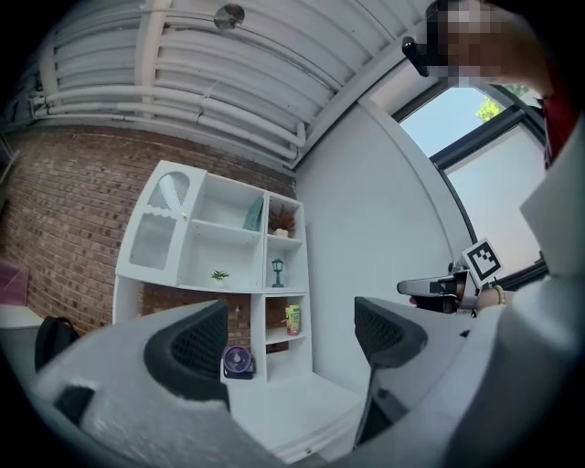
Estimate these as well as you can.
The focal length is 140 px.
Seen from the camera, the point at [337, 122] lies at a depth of 116 centimetres.
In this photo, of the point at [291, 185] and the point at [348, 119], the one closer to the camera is the point at [348, 119].
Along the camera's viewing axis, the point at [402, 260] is 56 centimetres out.
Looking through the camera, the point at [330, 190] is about 111 centimetres away.
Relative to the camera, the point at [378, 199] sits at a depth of 73 centimetres.
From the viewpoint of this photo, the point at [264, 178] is 139 centimetres away.
